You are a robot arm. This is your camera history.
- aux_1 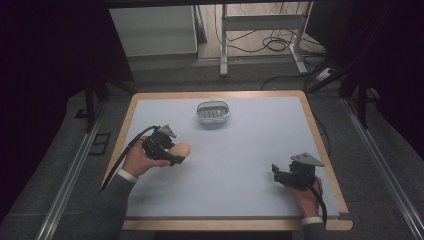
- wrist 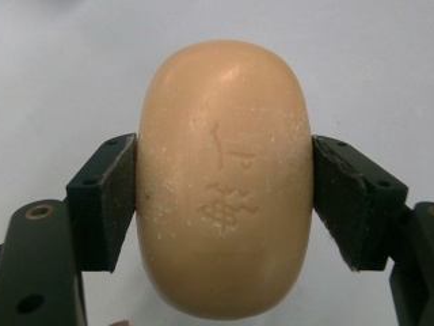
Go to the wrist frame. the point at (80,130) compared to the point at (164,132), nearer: The point at (164,132).
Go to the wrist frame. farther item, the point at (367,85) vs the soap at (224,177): The point at (367,85).
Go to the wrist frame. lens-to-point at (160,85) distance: 0.092 m.
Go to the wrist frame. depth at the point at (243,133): 0.083 m.
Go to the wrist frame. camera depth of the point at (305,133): 0.094 m.
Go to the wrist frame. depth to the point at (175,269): 0.081 m.
